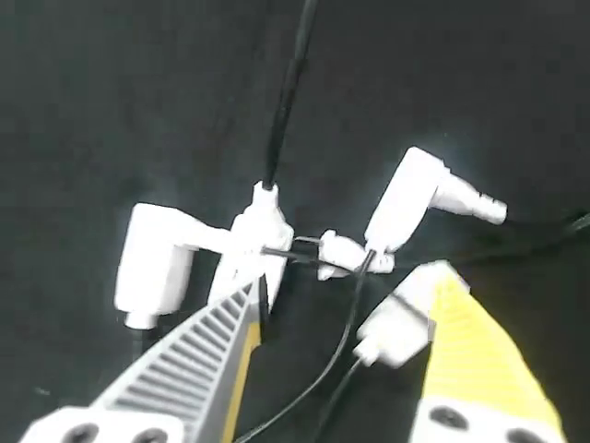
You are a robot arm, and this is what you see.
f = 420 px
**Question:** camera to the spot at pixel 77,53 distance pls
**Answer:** Looks like 27.0 centimeters.

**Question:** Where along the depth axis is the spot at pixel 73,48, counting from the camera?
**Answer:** The depth is 27.1 centimeters.

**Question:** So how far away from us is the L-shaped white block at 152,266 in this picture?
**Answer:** About 19.3 centimeters from the camera.

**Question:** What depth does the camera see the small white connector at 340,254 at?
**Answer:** It's about 21.7 centimeters away.

